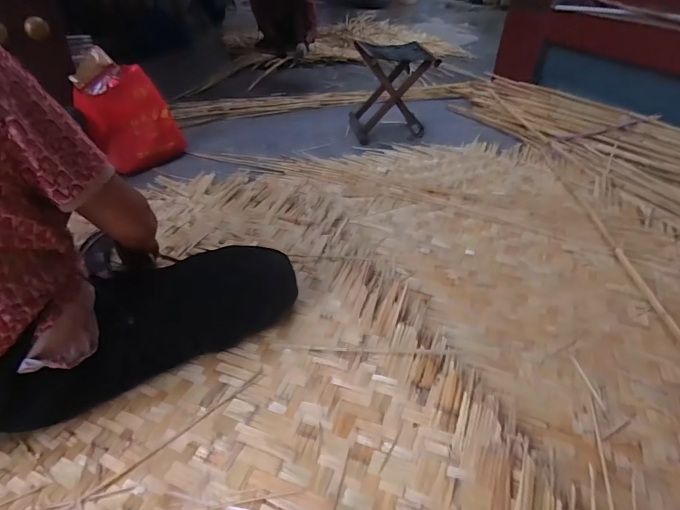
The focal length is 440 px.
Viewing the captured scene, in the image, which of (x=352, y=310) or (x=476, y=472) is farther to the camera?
(x=352, y=310)

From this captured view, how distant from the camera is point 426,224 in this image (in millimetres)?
1231

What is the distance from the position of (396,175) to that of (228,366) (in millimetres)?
896

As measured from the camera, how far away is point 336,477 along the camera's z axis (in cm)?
64.0

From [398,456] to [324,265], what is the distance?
1.543 ft

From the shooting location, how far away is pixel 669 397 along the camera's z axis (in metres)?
0.780

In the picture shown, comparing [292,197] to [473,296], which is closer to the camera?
[473,296]

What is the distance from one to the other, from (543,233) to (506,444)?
0.745m

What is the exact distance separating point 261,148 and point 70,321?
117.9cm

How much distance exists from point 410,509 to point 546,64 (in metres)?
2.099

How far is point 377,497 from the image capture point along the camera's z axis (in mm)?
617

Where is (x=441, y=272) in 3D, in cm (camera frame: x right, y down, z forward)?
(24.5, 4.1, 105.3)

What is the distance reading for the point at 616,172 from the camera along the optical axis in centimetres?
146.8

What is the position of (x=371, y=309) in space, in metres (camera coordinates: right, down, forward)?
(0.065, 0.112, 0.900)

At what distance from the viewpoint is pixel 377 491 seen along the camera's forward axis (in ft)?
2.045

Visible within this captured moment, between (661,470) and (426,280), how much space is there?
0.533m

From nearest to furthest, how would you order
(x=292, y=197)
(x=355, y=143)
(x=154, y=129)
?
(x=292, y=197)
(x=154, y=129)
(x=355, y=143)

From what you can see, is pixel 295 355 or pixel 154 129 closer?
pixel 295 355

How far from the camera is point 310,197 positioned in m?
1.318

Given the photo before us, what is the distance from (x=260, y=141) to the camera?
176.8cm

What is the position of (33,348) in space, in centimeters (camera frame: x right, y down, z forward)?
(-42.8, 13.0, 60.8)

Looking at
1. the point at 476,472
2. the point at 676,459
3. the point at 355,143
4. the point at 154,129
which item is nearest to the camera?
the point at 476,472

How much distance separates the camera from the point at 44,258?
1.949 ft
